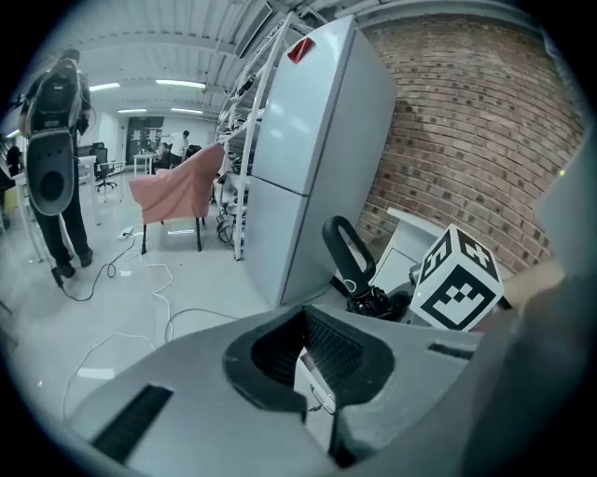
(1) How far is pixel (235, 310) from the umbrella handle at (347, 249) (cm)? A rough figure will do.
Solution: Approximately 78 cm.
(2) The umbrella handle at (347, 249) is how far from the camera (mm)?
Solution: The camera is 193 mm from the umbrella handle at (347, 249).
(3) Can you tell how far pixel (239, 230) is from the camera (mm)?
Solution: Its depth is about 1001 mm.
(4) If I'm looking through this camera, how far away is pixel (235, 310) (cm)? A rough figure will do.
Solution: Depth: 71 cm.
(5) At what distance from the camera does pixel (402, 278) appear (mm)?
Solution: 312 mm or so.
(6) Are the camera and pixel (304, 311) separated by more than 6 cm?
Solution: yep
